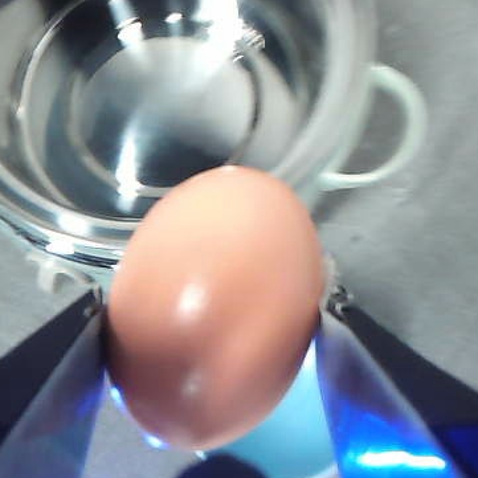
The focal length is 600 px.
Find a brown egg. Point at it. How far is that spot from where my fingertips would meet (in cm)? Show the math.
Where the fingertips would meet: at (211, 301), depth ≈ 13.4 cm
Brown egg: at (217, 287), depth ≈ 11.3 cm
Forward = object depth - fingertip depth = 11.3 - 13.4 = -2.1 cm
Right of the fingertips ≈ 0.1 cm
Down from the fingertips ≈ -0.7 cm
Distance = sqrt(forward^2 + right^2 + down^2) = sqrt((-2.1)^2 + 0.1^2 + (-0.7)^2) = 2.2 cm
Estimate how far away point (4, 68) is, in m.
0.374
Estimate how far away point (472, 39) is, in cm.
46.3
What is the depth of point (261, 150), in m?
0.415
